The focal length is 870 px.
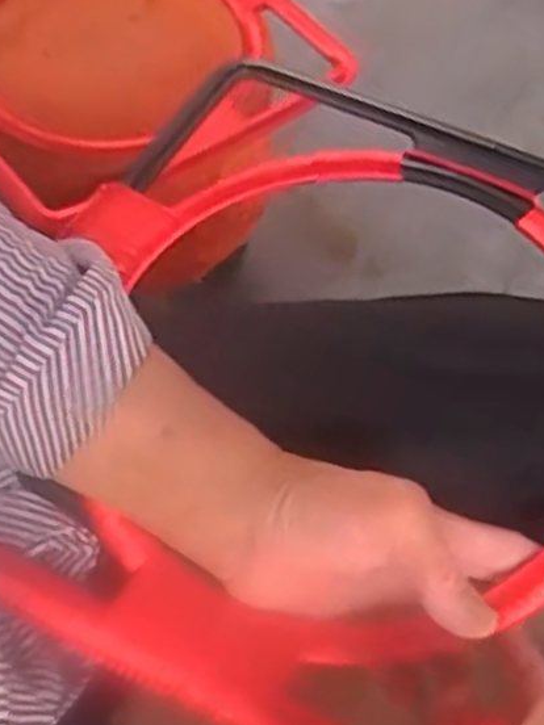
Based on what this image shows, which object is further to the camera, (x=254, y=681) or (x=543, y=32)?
(x=543, y=32)

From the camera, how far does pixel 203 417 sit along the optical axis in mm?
365

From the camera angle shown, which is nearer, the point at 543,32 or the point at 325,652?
the point at 325,652

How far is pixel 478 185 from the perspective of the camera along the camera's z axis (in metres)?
0.46

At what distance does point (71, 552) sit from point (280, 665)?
0.10 meters

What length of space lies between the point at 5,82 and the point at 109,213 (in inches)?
18.32

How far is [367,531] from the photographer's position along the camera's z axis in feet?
1.08

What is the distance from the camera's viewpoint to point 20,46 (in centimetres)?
89.1

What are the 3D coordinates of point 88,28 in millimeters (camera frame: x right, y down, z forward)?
(-164, -303, 877)

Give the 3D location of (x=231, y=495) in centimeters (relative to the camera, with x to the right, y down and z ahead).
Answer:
(-1.5, 5.4, 34.6)

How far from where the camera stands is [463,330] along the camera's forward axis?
0.41 metres

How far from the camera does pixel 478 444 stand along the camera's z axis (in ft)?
1.26

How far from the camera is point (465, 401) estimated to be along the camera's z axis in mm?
384

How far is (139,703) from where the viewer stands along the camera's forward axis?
0.45m

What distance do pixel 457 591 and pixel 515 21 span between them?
1.26 metres

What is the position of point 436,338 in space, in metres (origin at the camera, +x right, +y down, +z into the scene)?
(0.078, -0.010, 0.406)

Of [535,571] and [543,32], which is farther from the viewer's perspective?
[543,32]

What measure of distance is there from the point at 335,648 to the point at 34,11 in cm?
74.5

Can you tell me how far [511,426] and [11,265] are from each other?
8.66 inches

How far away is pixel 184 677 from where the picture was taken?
14.08 inches
